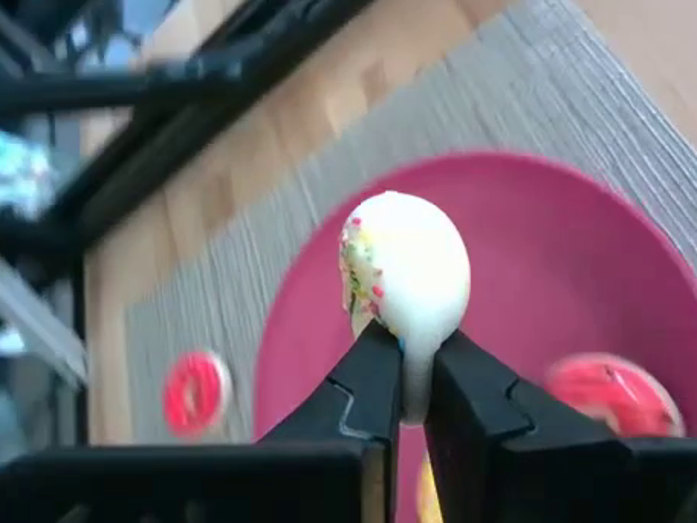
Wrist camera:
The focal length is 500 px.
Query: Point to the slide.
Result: Can't see any slide.
Query: For pixel (554,147) and the pale cream sprinkled donut seen at (405,276), whose distance to the camera is larger?
Result: Pixel (554,147).
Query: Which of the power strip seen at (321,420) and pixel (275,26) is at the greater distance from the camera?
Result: No power strip in view.
Query: distance from camera to pixel (347,427) in centimeters? No need to be exact.
Result: 6 cm.
Query: Is it pixel (470,243) or pixel (193,121) that's farther from the camera?
Result: Pixel (193,121).
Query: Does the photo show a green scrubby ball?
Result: No.
